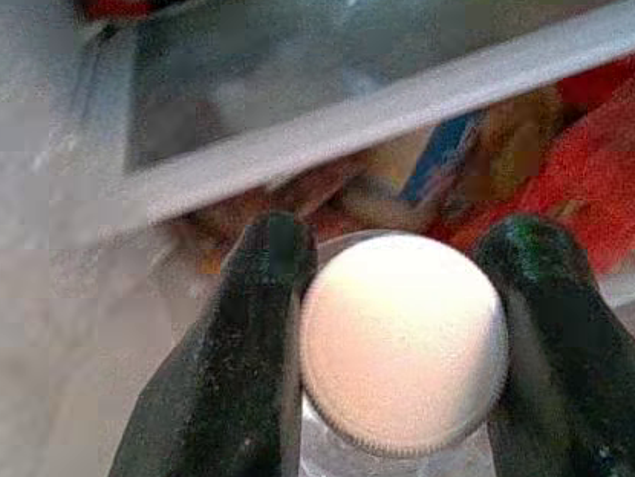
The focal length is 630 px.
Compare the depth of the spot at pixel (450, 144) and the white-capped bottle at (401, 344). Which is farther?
Farther: the spot at pixel (450, 144)
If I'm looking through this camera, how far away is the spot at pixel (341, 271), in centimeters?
Around 8.4 cm.
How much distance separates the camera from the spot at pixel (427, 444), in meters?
Close to 0.076 m.
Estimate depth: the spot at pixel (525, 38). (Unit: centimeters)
Maybe 35.2 cm.
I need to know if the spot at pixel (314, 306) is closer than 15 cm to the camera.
Yes.
